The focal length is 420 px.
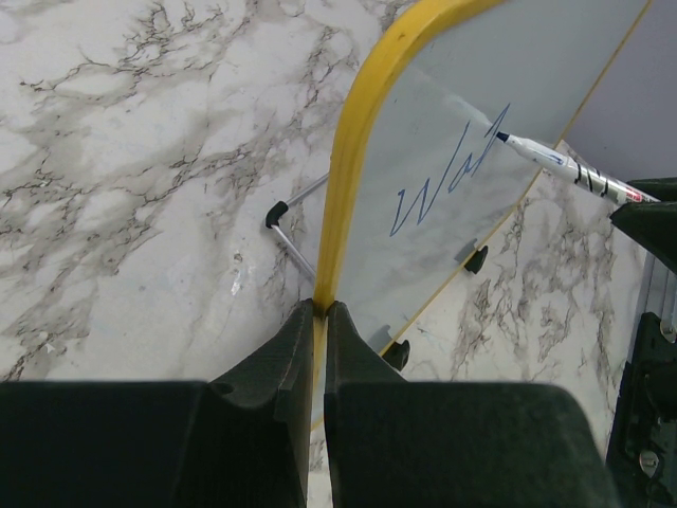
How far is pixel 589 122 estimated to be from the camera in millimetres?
592

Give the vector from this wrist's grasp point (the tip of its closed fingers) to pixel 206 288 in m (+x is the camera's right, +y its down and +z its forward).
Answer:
(-0.097, 0.004, 0.168)

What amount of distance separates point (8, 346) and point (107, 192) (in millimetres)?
122

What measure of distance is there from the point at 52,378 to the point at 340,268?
0.24 m

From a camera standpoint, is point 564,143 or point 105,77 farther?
point 564,143

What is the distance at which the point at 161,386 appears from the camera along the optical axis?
33mm

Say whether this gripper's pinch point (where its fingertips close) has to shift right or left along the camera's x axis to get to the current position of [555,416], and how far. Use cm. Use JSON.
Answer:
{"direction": "right", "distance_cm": 2.3}

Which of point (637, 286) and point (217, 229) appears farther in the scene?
point (637, 286)

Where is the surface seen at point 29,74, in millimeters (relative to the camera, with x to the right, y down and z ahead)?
(-240, -141, 314)

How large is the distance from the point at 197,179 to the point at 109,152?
0.07 meters

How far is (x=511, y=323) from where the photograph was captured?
435 millimetres

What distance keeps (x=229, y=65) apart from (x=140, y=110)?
0.10m

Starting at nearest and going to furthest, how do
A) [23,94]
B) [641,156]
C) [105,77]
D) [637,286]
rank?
[23,94]
[105,77]
[637,286]
[641,156]

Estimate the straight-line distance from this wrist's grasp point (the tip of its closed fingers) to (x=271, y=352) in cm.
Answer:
5.4

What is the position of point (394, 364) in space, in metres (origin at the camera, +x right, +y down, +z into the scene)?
(0.043, 0.088, 0.347)

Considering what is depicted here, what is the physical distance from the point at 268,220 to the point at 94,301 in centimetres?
14.2

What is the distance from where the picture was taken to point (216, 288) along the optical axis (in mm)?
320

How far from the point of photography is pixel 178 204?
1.080 feet

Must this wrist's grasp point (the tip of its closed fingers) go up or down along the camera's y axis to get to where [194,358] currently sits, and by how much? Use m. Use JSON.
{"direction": "down", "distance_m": 0.052}

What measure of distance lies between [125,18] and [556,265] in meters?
0.52

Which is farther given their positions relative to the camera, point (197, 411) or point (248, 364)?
point (248, 364)

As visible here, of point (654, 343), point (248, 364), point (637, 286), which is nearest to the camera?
point (248, 364)

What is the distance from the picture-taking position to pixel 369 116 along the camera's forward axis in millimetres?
87

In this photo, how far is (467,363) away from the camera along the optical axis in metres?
0.40

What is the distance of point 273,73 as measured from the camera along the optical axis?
414mm

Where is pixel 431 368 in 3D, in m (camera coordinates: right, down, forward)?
(0.081, 0.100, 0.377)

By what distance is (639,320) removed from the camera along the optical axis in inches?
20.85
